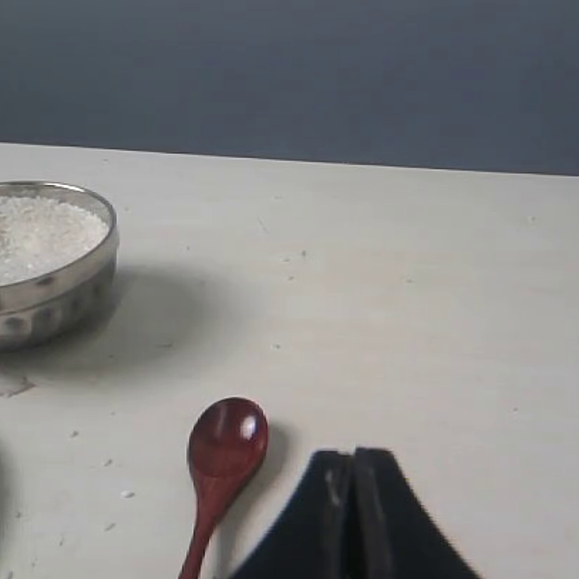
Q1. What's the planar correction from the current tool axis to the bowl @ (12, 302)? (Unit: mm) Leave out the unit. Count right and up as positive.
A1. (-178, -53)

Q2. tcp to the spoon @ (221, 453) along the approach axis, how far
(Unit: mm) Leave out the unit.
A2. 198

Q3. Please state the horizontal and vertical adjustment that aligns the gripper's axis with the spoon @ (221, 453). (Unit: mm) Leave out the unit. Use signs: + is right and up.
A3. (-64, -113)

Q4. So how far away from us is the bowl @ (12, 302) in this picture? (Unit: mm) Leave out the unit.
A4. 371

